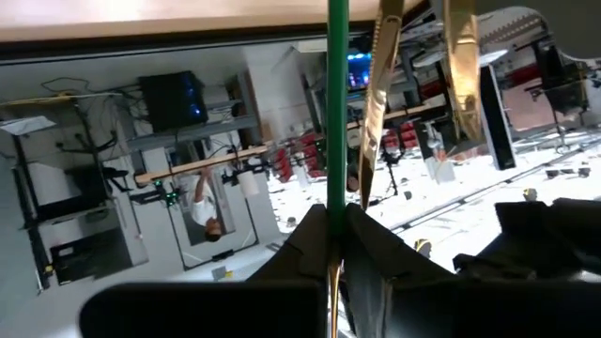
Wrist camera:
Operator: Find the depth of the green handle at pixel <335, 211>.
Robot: 9.6 cm
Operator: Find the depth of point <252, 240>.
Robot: 389.9 cm
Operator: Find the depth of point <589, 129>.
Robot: 405.5 cm
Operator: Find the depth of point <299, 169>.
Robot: 401.6 cm
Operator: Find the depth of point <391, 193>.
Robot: 408.4 cm
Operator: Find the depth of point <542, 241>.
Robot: 22.8 cm
